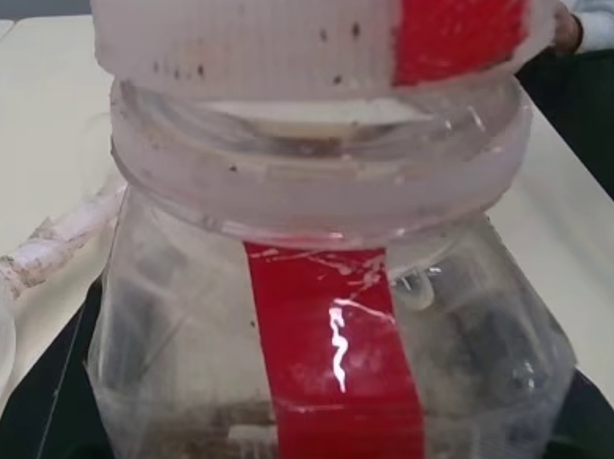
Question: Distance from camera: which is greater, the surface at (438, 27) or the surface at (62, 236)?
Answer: the surface at (62, 236)

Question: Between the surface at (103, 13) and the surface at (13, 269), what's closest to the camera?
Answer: the surface at (103, 13)

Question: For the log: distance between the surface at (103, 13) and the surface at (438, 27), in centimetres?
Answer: 3.5 cm

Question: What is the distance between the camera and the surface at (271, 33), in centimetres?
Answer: 6.4 cm

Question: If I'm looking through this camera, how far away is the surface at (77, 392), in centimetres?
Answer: 6.3 cm

